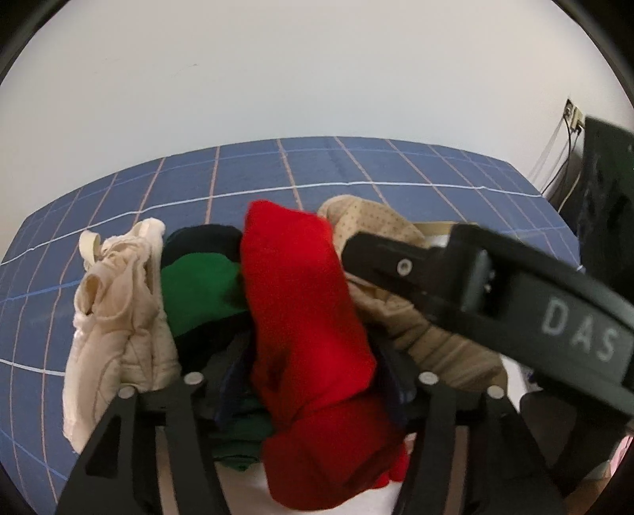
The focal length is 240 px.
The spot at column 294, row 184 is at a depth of 238 mm.
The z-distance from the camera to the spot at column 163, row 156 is 271 mm.
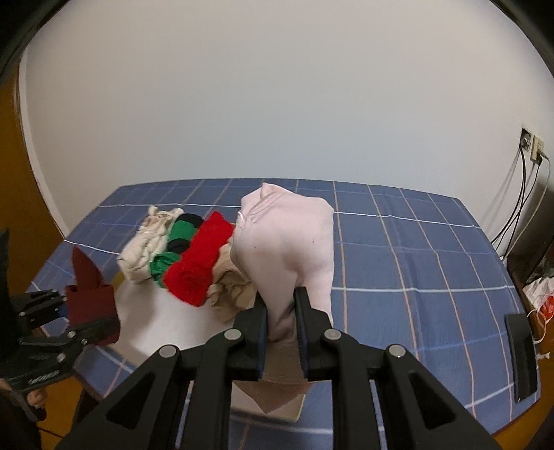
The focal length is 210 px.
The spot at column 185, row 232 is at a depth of 283 mm.
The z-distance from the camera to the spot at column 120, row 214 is 419 mm.
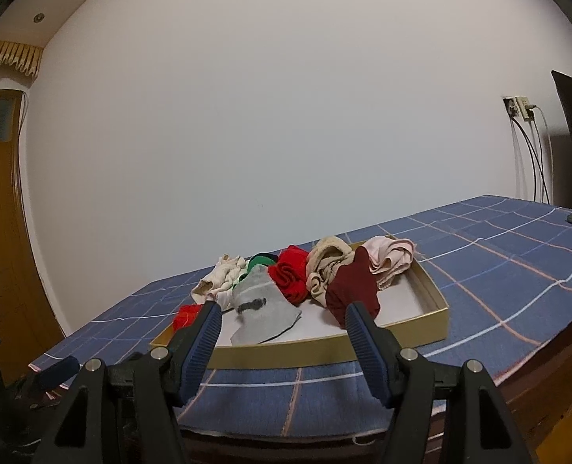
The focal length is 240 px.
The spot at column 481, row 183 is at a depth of 474 mm.
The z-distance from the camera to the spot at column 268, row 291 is 250 mm.
